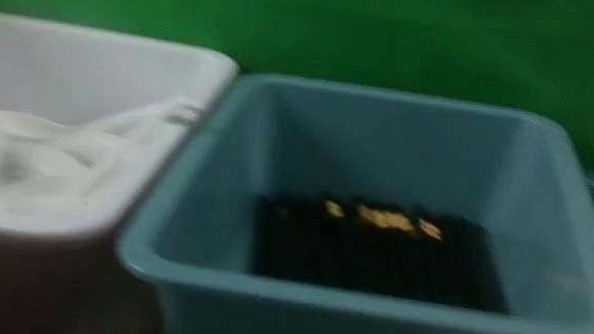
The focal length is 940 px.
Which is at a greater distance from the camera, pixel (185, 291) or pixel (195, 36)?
Pixel (195, 36).
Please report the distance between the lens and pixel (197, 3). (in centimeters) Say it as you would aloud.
Sixty-nine centimetres.
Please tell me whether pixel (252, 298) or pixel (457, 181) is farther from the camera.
Pixel (457, 181).
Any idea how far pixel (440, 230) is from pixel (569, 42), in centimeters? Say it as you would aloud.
Sixteen centimetres.
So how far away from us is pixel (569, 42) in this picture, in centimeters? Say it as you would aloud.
Sixty-four centimetres.
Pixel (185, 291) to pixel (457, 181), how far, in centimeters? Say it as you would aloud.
Thirty centimetres.
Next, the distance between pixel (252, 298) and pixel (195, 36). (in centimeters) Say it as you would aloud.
Thirty-five centimetres.
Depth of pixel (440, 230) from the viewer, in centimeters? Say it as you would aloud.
Sixty-four centimetres.
